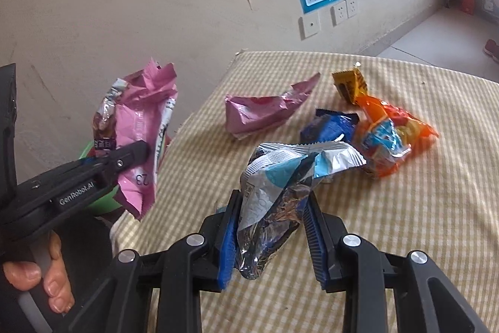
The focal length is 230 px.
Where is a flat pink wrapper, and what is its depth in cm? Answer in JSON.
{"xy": [264, 110], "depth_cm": 30.0}
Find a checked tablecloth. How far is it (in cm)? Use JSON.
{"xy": [438, 225], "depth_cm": 17.7}
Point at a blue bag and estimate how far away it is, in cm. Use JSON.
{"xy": [327, 128], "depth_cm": 24.1}
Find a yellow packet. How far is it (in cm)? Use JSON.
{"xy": [349, 84], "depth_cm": 28.2}
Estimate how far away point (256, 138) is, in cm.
31.3
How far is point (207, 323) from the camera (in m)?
0.17
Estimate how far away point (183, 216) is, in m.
0.26
